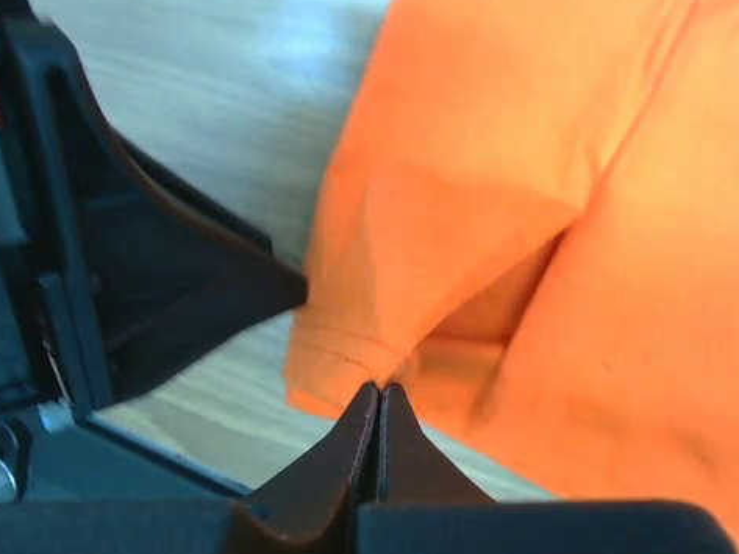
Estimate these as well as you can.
pixel (699,195) z-depth (centimeters): 19.4
Distance (pixel (21,172), pixel (397,195)) (centimeters): 11.5
further back: pixel (21,172) or pixel (613,295): pixel (613,295)
pixel (397,195) z distance from camera (centimeters): 21.6
pixel (672,476) z-depth (centimeters): 20.4
depth order pixel (471,227) vs pixel (94,365) - farther: pixel (471,227)
